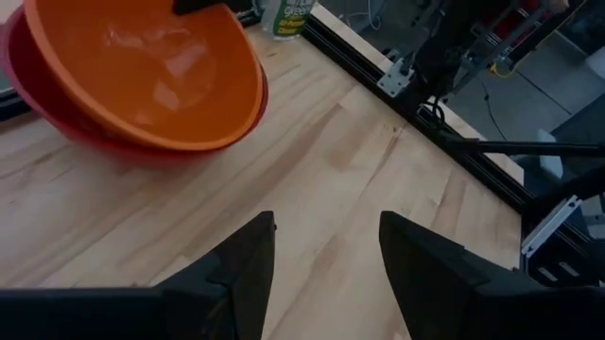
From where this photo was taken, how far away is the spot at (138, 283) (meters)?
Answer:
0.319
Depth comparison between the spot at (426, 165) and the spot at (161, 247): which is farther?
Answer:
spot at (426, 165)
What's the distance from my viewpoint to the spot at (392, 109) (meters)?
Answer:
0.757
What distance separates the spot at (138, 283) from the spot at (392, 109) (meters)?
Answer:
0.649
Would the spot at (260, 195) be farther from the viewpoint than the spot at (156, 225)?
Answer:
yes
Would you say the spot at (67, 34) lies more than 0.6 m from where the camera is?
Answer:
no
